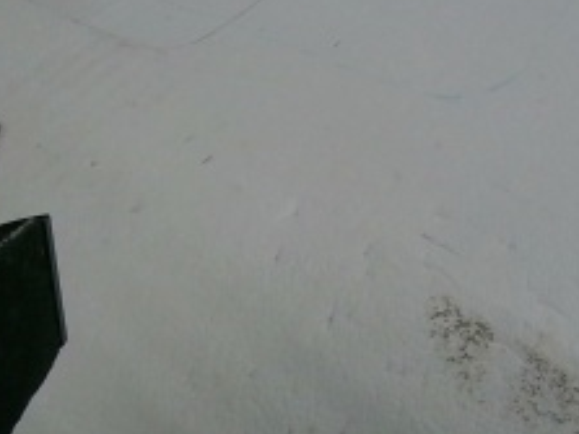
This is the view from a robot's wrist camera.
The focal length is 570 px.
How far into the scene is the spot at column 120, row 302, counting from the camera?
6.8 inches
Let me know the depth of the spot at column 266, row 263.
7.1 inches
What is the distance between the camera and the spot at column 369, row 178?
7.9 inches
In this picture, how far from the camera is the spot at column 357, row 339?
6.3 inches
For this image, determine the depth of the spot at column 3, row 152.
8.7 inches
